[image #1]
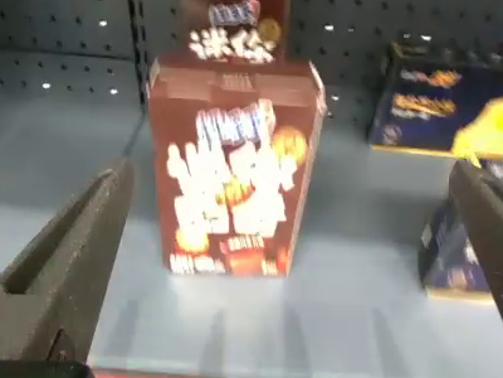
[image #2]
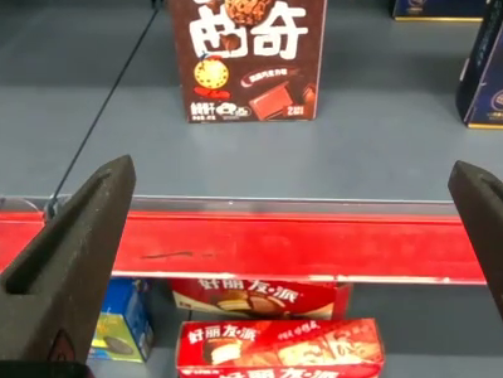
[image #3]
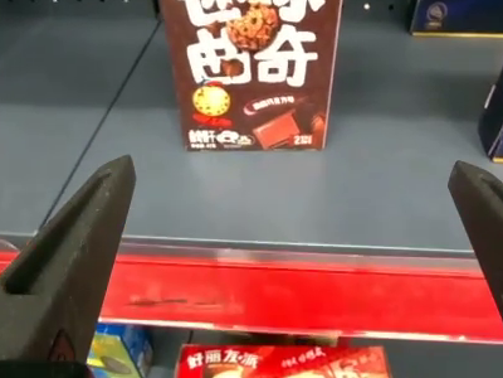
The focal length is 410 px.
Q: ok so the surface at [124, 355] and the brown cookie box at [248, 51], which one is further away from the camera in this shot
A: The surface at [124, 355]
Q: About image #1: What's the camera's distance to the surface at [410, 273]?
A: 319 millimetres
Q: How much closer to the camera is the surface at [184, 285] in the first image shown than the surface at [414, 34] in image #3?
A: 88 millimetres
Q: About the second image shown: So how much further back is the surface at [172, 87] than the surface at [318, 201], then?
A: 89 millimetres
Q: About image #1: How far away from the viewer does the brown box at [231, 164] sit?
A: 239 millimetres
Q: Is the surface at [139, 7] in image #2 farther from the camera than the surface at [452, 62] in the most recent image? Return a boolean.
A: True
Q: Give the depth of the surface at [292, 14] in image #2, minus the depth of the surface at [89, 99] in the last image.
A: -79 millimetres
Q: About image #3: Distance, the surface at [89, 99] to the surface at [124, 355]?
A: 341 millimetres
